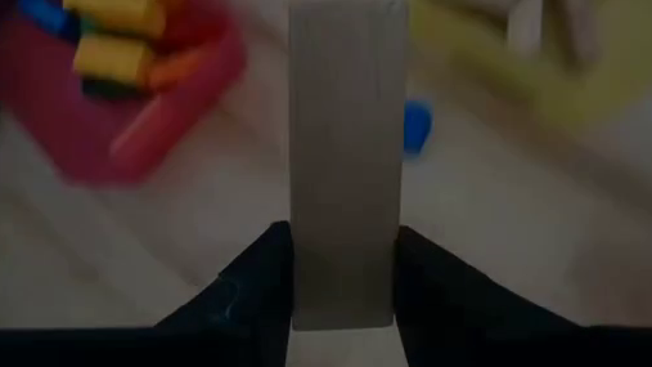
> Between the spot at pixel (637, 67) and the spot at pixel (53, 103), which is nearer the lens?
The spot at pixel (637, 67)
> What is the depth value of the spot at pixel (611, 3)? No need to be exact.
333 mm
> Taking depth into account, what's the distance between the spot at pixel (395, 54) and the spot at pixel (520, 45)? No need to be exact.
278 mm
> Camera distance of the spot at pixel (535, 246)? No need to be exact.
315 mm
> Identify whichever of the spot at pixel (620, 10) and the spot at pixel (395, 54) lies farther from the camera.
The spot at pixel (620, 10)
